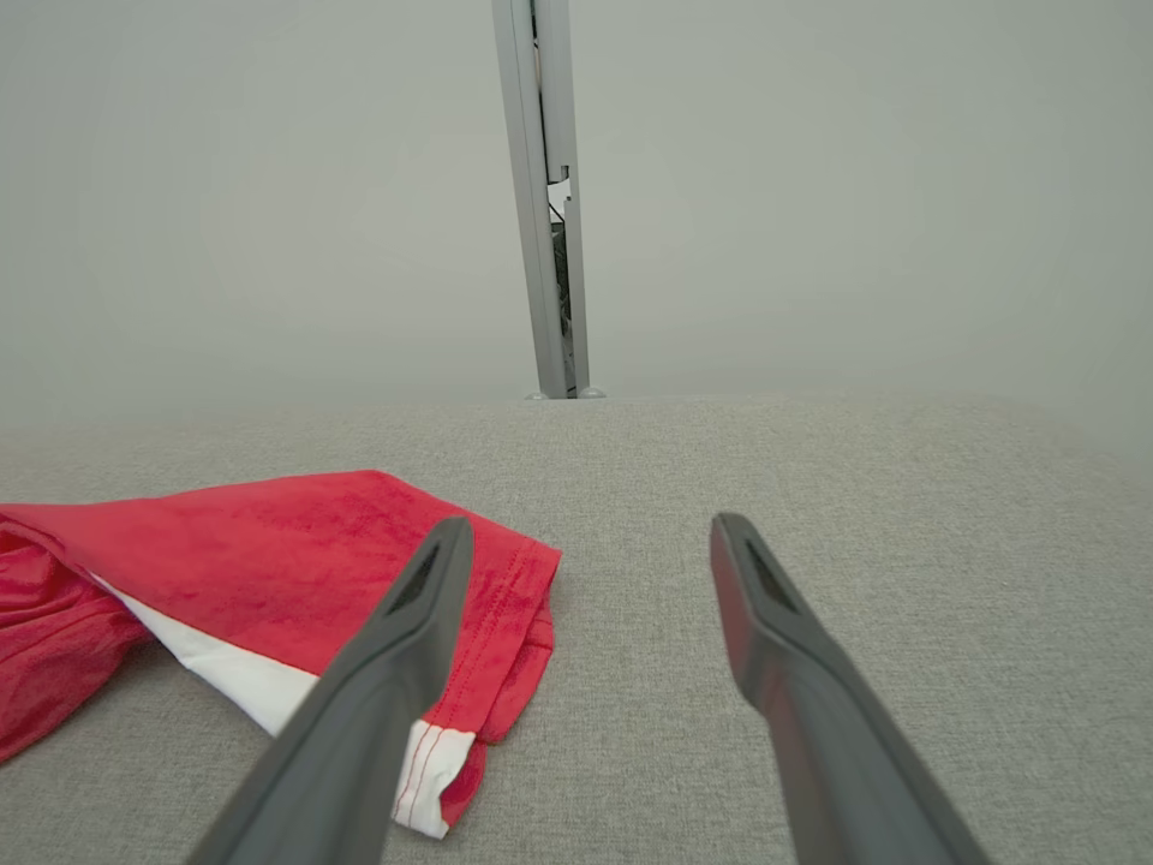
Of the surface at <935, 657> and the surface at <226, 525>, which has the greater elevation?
The surface at <226, 525>

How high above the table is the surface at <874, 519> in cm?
Roughly 0.0 cm

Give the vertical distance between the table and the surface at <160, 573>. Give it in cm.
Roughly 4.9 cm

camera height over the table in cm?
Roughly 19.7 cm

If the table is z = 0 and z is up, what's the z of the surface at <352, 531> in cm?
Roughly 4.7 cm

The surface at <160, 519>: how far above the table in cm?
Roughly 5.6 cm

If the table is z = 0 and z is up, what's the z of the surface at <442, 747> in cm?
Roughly 1.9 cm

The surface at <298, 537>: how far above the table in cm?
Roughly 4.9 cm

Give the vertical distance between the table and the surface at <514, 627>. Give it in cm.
Roughly 1.7 cm

